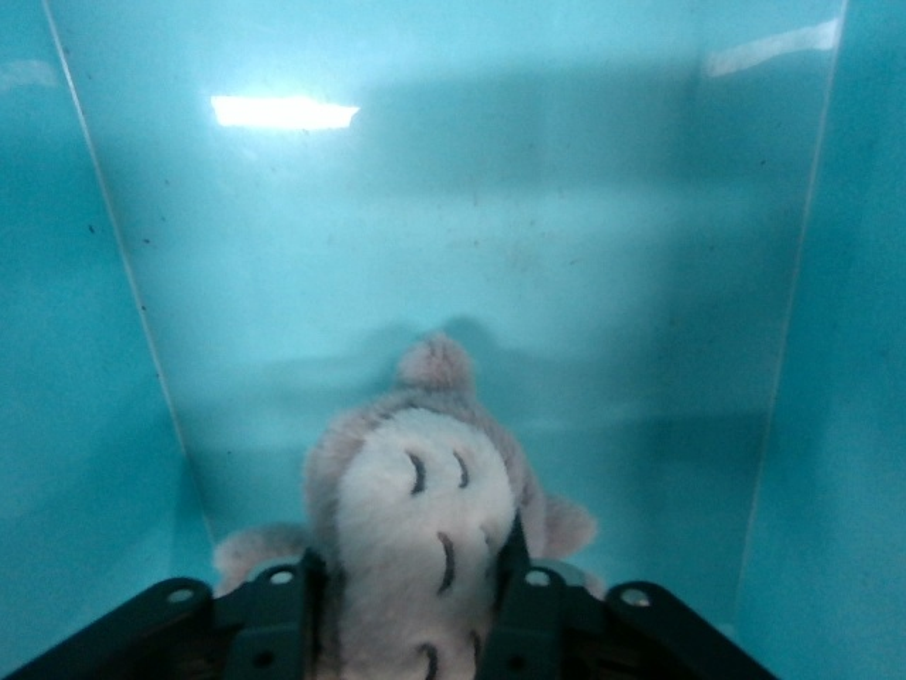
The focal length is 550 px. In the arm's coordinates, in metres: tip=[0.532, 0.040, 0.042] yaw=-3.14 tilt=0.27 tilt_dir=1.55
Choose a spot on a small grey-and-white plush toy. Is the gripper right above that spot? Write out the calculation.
Small grey-and-white plush toy: pixel (419, 482)
Going straight down, the gripper lands at: (430, 468)
Offset right in the picture ~ 0.003 m
Offset up in the picture ~ 0.043 m, after correcting for the viewing angle (in raw pixels, the point is below the landing spot)
Picture right, in the arm's axes = (cos(yaw), sin(yaw)) = (cos(-3.14), sin(-3.14)) = (-1.000, -0.002)
Picture up, in the arm's axes = (-sin(yaw), cos(yaw)) = (0.002, -1.000)
Move = offset right * picture right + offset up * picture up = 0.003 * (-1.000, -0.002) + 0.043 * (0.002, -1.000) = (-0.003, -0.043) m
Goal = tip + move = (0.532, 0.040) + (-0.003, -0.043) = (0.529, -0.003) m
Length of the move = sqrt((-0.003)**2 + (-0.043)**2) = 0.043 m
Lined up (within 0.02 m)? 0.043 >= 0.02, so no
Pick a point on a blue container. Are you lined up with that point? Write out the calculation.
Blue container: pixel (637, 199)
Going straight down, the gripper lands at: (430, 468)
Offset right in the picture ~ 0.068 m
Offset up in the picture ~ 0.098 m
Picture right, in the arm's axes = (cos(yaw), sin(yaw)) = (cos(-3.14), sin(-3.14)) = (-1.000, -0.002)
Picture up, in the arm's axes = (-sin(yaw), cos(yaw)) = (0.002, -1.000)
Move = offset right * picture right + offset up * picture up = 0.068 * (-1.000, -0.002) + 0.098 * (0.002, -1.000) = (-0.068, -0.098) m
Goal = tip + move = (0.532, 0.040) + (-0.068, -0.098) = (0.464, -0.058) m
Length of the move = sqrt((-0.068)**2 + (-0.098)**2) = 0.119 m
Lined up (within 0.02 m)? 0.119 >= 0.02, so no
